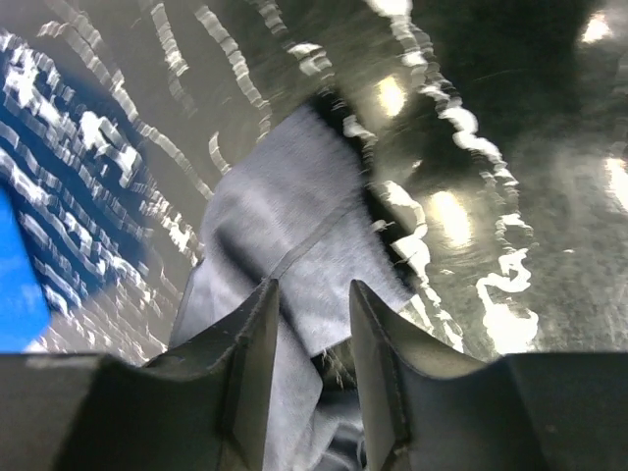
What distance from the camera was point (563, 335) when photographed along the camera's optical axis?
170 mm

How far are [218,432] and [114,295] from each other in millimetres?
350

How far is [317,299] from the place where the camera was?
0.677 ft

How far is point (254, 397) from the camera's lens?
0.096 metres

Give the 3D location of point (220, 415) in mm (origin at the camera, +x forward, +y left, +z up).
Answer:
(64, 16, -30)

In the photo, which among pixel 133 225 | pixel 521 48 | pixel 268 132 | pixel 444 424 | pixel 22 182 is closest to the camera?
pixel 444 424

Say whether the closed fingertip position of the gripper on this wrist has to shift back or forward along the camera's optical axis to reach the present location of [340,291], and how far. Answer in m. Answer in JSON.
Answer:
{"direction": "forward", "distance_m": 0.046}

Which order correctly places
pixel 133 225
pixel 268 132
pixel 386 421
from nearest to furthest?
pixel 386 421, pixel 268 132, pixel 133 225

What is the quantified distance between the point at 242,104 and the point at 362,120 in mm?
57

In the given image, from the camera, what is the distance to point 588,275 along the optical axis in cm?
14.9

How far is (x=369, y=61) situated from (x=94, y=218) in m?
0.250

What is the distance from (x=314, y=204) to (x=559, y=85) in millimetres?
97

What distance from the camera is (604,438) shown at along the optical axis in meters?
0.029

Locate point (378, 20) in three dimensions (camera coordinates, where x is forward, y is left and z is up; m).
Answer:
(0.129, -0.020, 0.074)

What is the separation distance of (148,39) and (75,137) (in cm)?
10.7

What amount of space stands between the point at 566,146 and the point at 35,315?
54.2 centimetres

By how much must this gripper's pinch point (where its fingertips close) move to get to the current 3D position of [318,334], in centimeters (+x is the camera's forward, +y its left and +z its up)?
(8.1, -0.2, -3.7)

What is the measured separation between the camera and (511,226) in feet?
0.497

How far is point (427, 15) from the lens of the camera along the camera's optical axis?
12.2 centimetres

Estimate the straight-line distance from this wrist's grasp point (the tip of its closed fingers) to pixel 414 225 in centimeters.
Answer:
5.6

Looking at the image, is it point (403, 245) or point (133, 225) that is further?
point (133, 225)

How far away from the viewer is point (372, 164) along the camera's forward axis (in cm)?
16.2

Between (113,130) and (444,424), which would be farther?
(113,130)

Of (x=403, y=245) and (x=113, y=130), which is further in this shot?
(x=113, y=130)

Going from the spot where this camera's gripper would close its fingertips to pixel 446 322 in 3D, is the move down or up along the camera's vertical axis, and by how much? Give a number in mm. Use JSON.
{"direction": "down", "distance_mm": 23}

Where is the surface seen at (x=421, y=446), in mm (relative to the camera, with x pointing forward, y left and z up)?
(61, -17, -33)

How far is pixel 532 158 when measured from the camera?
5.25 inches
